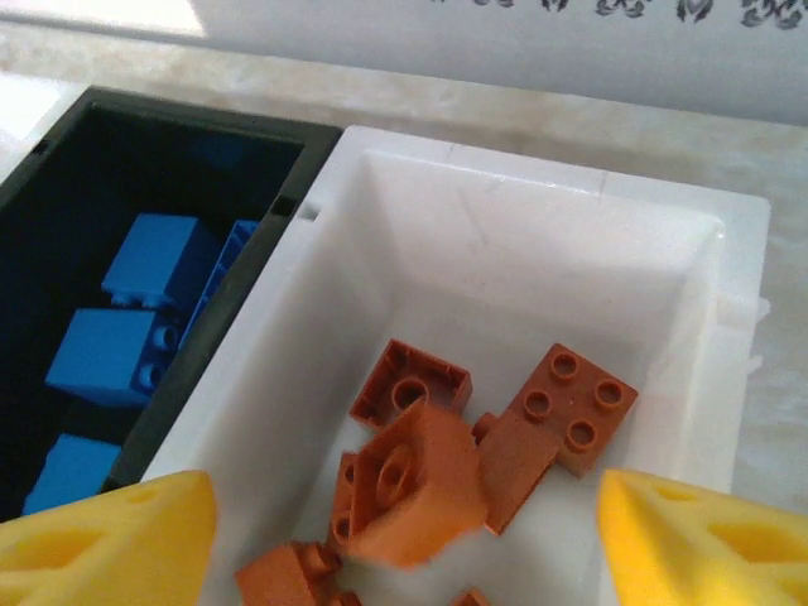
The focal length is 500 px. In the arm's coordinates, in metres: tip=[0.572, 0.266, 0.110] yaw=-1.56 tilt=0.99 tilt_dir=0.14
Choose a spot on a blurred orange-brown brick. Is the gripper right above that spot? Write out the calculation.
Blurred orange-brown brick: at (417, 486)
Spot straight below the gripper: (438, 523)
Error right in the picture ~ -0.005 m
Error up in the picture ~ 0.009 m
Picture right, in the arm's axes = (cos(yaw), sin(yaw)) = (cos(-1.56), sin(-1.56)) = (0.011, -1.000)
Picture up, in the arm's axes = (-sin(yaw), cos(yaw)) = (1.000, 0.011)
Move = error right * picture right + error up * picture up = -0.005 * (0.011, -1.000) + 0.009 * (1.000, 0.011) = (0.009, 0.005) m
Target = tip + move = (0.572, 0.266) + (0.009, 0.005) = (0.581, 0.271) m
Distance to move = sqrt(0.009**2 + 0.005**2) = 0.010 m
Lined up (within 0.02 m)? 0.010 < 0.02, so yes
